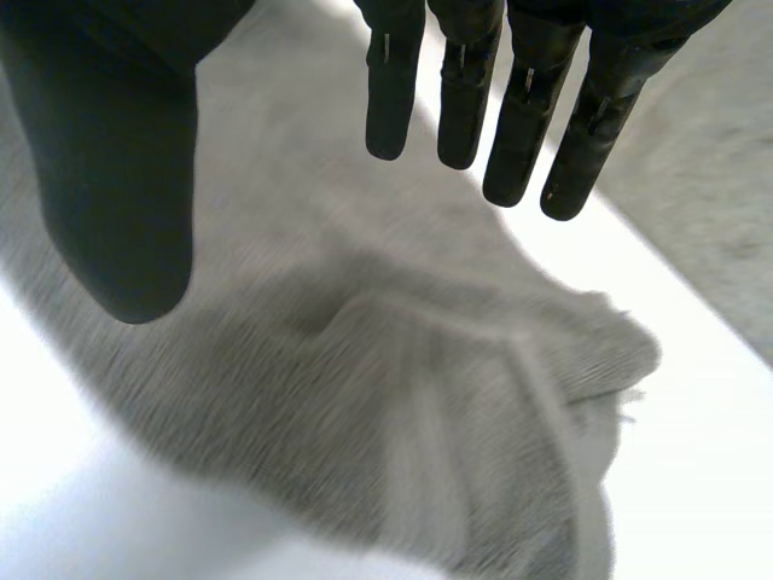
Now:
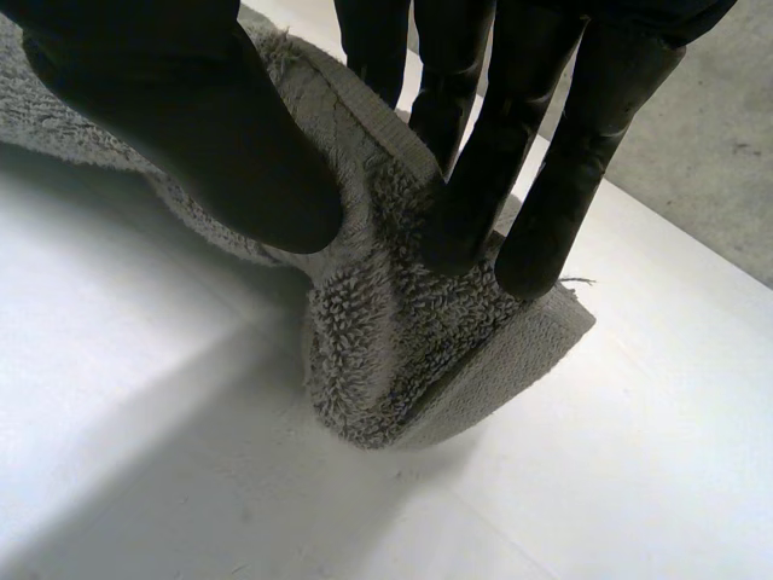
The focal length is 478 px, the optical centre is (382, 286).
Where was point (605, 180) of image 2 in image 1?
[759, 359]
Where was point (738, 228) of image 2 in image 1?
out of view
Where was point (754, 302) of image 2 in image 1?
out of view
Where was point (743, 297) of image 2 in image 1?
out of view
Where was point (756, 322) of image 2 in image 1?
out of view
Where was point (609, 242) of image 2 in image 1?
[755, 437]
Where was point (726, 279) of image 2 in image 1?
out of view
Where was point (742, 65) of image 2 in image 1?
out of view
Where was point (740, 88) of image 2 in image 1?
out of view
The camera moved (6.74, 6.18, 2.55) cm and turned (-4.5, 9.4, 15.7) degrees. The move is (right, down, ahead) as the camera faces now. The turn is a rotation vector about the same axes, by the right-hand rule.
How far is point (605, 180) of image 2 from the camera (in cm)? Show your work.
Same point in image 1: (759, 359)
Lens distortion: small
Corrected for the turn = (759, 359) rotated by (4.5, -9.4, -15.7) degrees = (646, 232)
Shift in y = 232 - 180 = 52 px
Pixels from centre = 232 - 286 = -54 px
Depth = (focal length · move down - pixels from centre · move ahead) / shift = (478 · 6.18 - (-54) · 2.55) / 52 = (2954.04 - (-137.7)) / 52 = 3091.74 / 52 = 59.5 cm
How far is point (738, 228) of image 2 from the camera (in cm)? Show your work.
Same point in image 1: out of view, so can't triangulate
Depth ≈ 55.8 cm
